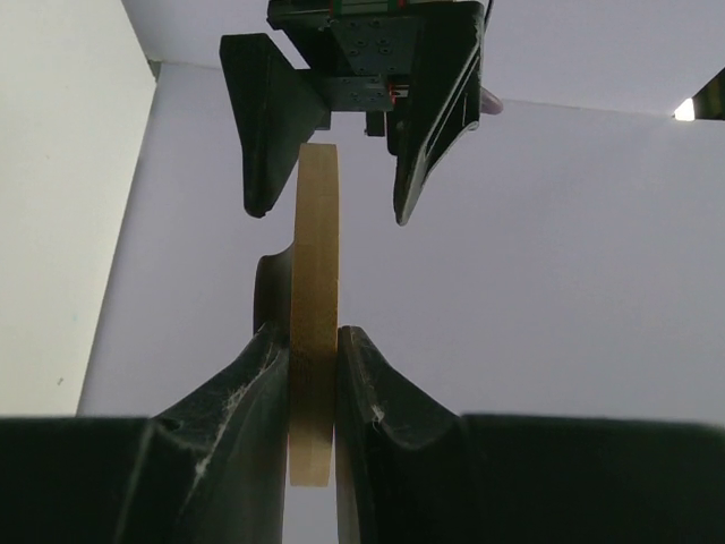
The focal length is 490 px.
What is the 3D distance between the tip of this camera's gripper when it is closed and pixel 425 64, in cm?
11.1

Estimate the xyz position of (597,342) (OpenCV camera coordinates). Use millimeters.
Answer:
(362, 110, 790)

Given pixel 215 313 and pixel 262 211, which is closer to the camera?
pixel 262 211

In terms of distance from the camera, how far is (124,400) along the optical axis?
27.19 inches

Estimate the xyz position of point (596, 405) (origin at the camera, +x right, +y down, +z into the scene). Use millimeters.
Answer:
(348, 199, 760)

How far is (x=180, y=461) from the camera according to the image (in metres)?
0.039

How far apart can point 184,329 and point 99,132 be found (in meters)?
0.309

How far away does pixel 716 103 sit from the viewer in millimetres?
2488

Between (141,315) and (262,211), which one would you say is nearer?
(262,211)

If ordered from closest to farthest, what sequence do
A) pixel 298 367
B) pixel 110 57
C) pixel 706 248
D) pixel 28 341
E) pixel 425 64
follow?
1. pixel 298 367
2. pixel 425 64
3. pixel 28 341
4. pixel 110 57
5. pixel 706 248

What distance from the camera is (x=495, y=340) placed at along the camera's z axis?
77.1 centimetres

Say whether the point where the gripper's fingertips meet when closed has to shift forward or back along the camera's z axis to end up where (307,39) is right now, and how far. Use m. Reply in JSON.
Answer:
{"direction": "forward", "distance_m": 0.090}

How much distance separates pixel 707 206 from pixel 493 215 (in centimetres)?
38.1

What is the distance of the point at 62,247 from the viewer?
1.896 feet

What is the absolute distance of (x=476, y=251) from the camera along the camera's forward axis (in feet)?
2.660

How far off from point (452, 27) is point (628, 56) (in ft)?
2.469

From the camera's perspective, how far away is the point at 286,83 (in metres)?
0.216

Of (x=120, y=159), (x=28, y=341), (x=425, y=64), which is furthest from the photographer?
(x=120, y=159)

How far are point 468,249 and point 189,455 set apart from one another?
2.601 ft

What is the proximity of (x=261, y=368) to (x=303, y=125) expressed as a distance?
16.5 centimetres

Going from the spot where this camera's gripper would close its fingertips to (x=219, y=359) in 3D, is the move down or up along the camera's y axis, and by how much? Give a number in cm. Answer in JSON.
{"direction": "down", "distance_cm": 11.6}

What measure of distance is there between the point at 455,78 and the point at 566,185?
755mm

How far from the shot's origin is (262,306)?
154 mm

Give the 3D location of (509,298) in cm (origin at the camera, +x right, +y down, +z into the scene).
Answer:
(22.9, 4.2, 79.4)

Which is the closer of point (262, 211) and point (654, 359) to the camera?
point (262, 211)

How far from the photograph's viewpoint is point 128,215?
0.774m

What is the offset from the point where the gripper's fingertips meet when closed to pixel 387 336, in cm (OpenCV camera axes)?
(5.2, 8.0, 60.4)
